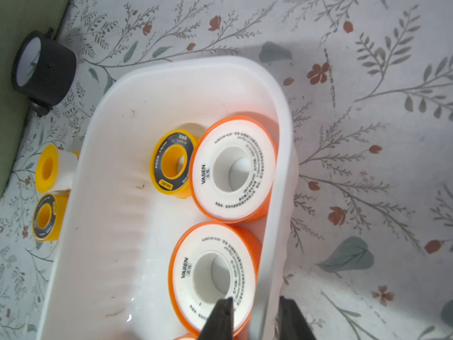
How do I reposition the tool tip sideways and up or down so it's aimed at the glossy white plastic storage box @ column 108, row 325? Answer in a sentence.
To line the gripper up with the glossy white plastic storage box, it should move 12.8 cm left and 9.5 cm down.
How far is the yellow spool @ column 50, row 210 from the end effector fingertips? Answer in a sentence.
The gap from the gripper tips to the yellow spool @ column 50, row 210 is around 30.6 cm.
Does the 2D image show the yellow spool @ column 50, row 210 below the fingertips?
No.
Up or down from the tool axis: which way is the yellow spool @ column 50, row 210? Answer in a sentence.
In the end effector's frame, pointing straight at the yellow spool @ column 50, row 210 requires the gripper to move down.
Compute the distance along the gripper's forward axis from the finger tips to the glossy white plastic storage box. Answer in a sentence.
The glossy white plastic storage box lies ahead of the gripper tips, along the gripper axis, by 5.5 cm.
